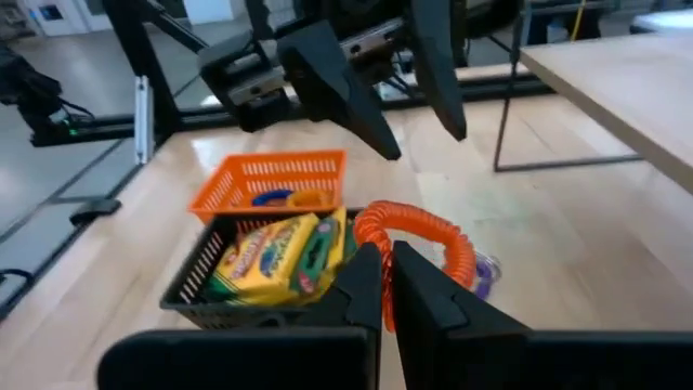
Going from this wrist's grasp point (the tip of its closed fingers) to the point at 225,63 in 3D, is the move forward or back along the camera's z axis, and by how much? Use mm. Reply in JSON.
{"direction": "forward", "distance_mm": 73}

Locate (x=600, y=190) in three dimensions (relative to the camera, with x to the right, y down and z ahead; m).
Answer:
(0.282, -0.008, 0.388)

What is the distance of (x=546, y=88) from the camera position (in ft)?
1.979

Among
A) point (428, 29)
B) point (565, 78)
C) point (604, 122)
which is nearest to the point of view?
point (428, 29)

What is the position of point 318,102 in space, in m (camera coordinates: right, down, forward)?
(-0.017, -0.053, 0.196)

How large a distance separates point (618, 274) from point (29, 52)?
654.8cm

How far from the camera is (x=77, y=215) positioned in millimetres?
456

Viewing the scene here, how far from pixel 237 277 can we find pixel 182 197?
0.242m

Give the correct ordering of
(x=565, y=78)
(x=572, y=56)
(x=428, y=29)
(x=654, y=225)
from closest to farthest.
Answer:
(x=428, y=29)
(x=565, y=78)
(x=572, y=56)
(x=654, y=225)

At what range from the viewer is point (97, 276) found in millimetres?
367

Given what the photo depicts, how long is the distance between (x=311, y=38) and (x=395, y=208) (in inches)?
3.96

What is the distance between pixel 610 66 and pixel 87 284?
20.90 inches

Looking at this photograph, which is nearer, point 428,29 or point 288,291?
point 428,29

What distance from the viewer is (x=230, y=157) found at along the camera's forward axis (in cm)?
42.7

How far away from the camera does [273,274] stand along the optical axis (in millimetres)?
259

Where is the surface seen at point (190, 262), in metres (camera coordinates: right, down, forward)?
(-0.134, 0.055, 0.294)

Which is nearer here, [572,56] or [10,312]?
[572,56]

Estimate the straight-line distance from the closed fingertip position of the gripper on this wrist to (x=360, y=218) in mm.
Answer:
17

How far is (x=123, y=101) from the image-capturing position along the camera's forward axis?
9.444 ft

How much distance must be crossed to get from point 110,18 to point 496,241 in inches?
24.83

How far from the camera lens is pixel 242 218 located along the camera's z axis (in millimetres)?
338

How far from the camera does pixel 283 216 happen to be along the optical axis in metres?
0.330

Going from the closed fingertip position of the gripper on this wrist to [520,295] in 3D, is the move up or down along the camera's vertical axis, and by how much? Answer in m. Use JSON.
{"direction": "down", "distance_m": 0.064}

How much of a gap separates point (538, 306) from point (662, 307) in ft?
0.294

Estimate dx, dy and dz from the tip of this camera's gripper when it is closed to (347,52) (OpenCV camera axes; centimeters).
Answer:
(-1.1, -10.0, 8.7)

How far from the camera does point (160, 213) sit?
448 mm

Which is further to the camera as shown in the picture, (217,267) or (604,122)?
(217,267)
